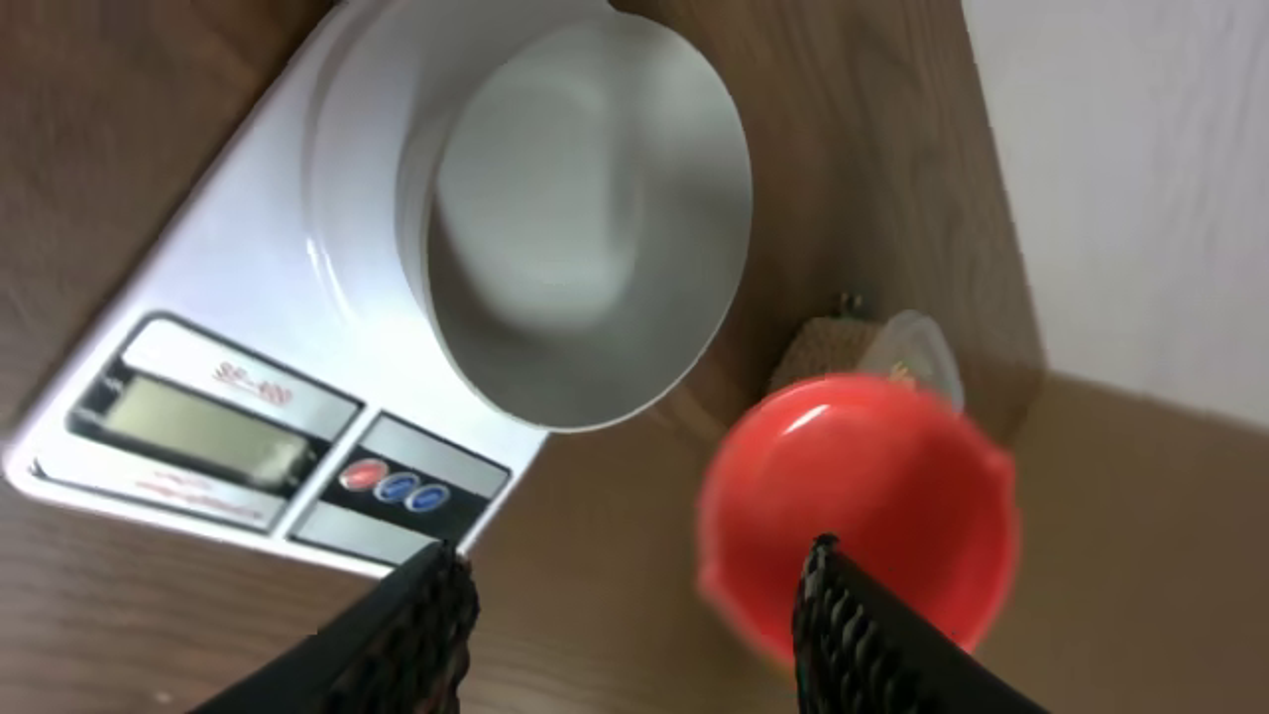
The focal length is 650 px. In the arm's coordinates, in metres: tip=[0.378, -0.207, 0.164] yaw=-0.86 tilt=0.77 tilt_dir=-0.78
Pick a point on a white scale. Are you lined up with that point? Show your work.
White scale: pixel (258, 417)
Where the gripper would land if it went straight down: (298, 328)
Error right in the image ≈ -0.015 m
Error up in the image ≈ -0.027 m
Image right, in the arm's axes = (cos(yaw), sin(yaw)) = (cos(-0.86), sin(-0.86)) = (0.652, -0.758)
Image up, in the arm's axes = (-sin(yaw), cos(yaw)) = (0.758, 0.652)
Move = error right × image right + error up × image up = -0.015 × (0.652, -0.758) + (-0.027) × (0.758, 0.652) = (-0.030, -0.006) m
New position = tip + move = (0.378, -0.207) + (-0.030, -0.006) = (0.348, -0.213) m
Length of the move = √((-0.030)² + (-0.006)²) = 0.031 m
Lined up (within 0.02 m)? 0.031 ≥ 0.02, so no
